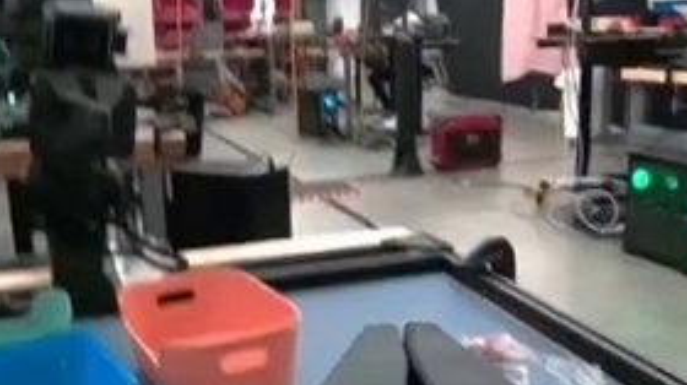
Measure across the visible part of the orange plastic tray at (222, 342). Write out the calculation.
Actual size ~ 11.3 cm
Edge pixels: (139, 360), (299, 320)
Apparent size = sqrt((299 - 139)**2 + (360 - 320)**2) = 165 px
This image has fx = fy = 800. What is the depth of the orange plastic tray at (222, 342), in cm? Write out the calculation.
Distance from the camera = focal length * actual size / apparent size = 800 * 11.3 / 165 = 54.8 cm
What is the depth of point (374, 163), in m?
5.109
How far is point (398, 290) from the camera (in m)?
0.775
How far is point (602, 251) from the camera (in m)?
3.675
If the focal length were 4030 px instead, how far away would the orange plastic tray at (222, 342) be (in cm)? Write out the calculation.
Distance from the camera = focal length * actual size / apparent size = 4030 * 11.3 / 165 = 276.0 cm
